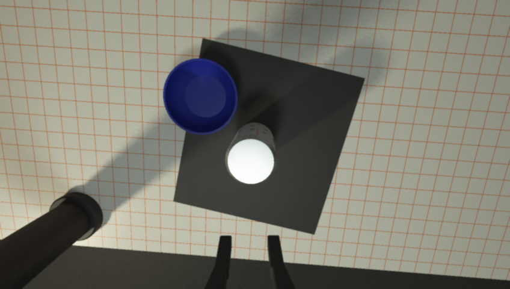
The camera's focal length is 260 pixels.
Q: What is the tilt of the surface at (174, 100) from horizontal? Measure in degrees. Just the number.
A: 56
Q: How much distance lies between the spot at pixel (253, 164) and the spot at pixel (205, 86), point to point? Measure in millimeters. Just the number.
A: 169
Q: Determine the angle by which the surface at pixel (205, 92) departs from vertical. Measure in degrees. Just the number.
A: 90
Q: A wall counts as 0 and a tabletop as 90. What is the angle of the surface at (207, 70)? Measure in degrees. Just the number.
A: 44
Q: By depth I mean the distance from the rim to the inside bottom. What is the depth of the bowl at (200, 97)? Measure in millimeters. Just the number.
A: 35
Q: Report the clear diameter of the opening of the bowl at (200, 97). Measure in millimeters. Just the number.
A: 106
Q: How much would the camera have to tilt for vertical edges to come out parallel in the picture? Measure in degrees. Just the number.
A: 77
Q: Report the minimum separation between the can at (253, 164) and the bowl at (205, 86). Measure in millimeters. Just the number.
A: 21
